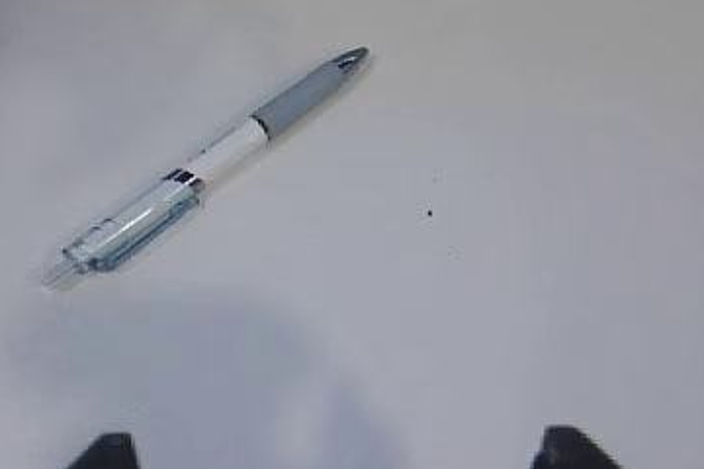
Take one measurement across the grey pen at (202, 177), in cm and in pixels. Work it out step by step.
Physical size ≈ 13.7 cm
Edges: (52, 284), (355, 69)
Size in pixels = √((355 - 52)² + (284 - 69)²) = 372 px
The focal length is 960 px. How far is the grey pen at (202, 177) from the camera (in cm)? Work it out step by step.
Distance from the camera = focal length · physical size / size in pixels = 960 · 13.7 / 372 = 35.4 cm
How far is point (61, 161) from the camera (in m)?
0.350
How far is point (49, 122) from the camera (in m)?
0.357
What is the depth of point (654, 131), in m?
0.367
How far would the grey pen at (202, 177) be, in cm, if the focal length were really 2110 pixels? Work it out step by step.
Distance from the camera = focal length · physical size / size in pixels = 2110 · 13.7 / 372 = 77.7 cm
